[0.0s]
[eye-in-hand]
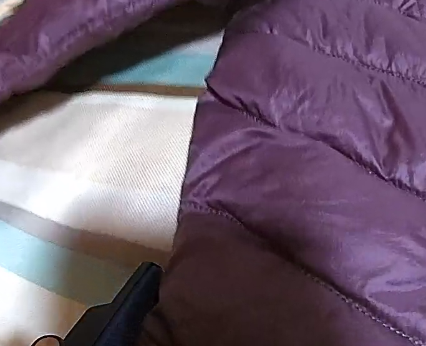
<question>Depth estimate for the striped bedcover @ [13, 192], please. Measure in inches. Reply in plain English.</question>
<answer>Roughly 6.3 in.</answer>
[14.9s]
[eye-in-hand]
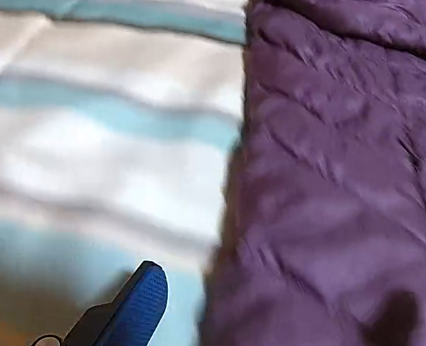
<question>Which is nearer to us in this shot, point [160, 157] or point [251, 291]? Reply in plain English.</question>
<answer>Looks like point [251, 291].</answer>
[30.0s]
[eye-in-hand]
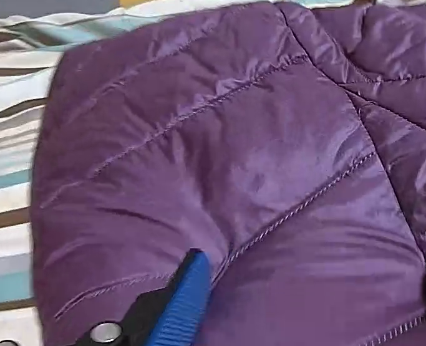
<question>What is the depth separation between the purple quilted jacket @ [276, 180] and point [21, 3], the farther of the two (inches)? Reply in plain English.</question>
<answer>Depth difference is 26.2 in.</answer>
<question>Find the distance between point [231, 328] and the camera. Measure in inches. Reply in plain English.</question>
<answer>4.0 in from the camera.</answer>
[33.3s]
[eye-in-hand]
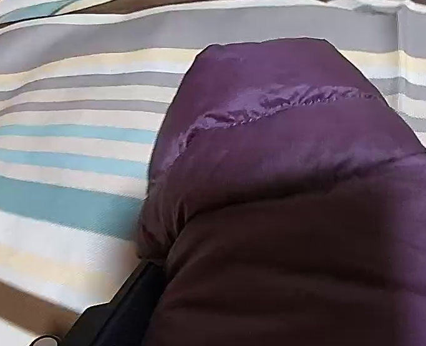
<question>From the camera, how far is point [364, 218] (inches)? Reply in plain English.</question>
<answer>3.4 in from the camera.</answer>
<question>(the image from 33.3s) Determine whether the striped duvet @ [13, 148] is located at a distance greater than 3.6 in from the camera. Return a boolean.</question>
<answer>True</answer>
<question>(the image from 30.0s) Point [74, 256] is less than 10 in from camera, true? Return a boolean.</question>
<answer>True</answer>
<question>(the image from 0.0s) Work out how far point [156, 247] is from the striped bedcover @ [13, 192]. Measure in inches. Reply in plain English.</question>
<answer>That's roughly 3.2 in.</answer>
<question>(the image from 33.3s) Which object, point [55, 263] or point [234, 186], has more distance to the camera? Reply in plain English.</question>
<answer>Point [55, 263] is further away.</answer>
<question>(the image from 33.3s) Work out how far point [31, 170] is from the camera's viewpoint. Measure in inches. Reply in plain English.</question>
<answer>It's about 7.4 in away.</answer>
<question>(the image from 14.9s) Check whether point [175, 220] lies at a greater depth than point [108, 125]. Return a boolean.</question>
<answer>False</answer>
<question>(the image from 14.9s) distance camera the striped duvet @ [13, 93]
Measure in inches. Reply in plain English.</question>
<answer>7.2 in.</answer>
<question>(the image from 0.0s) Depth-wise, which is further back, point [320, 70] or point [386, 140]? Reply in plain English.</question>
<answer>Point [320, 70] is the more distant one.</answer>
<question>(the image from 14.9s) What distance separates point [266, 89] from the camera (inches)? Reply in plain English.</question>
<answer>Looks like 7.8 in.</answer>
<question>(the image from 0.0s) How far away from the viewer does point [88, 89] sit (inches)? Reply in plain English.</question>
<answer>Approximately 7.5 in.</answer>
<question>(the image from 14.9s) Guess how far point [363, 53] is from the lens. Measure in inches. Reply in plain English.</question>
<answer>About 8.9 in from the camera.</answer>
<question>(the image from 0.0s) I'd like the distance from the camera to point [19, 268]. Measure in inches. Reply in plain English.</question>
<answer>5.3 in, roughly.</answer>
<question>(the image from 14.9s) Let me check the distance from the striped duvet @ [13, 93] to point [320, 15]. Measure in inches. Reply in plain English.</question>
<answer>That's roughly 7.9 in.</answer>
